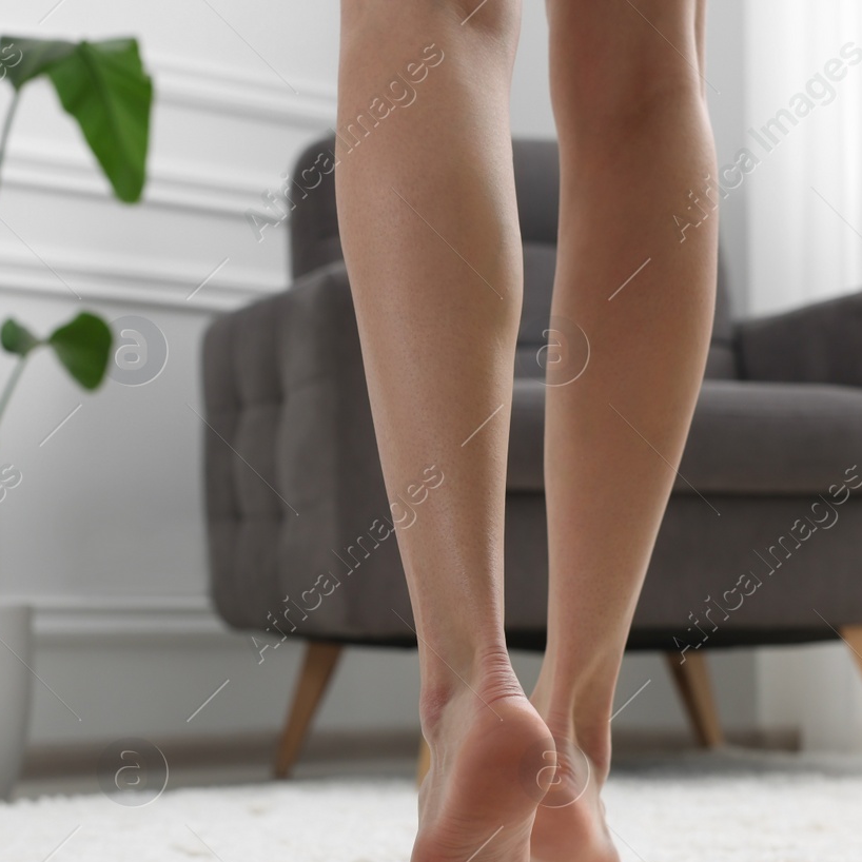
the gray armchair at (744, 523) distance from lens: 265.0 cm
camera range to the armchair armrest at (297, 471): 267.6 cm
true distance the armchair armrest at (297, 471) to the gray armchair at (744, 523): 49.9 cm
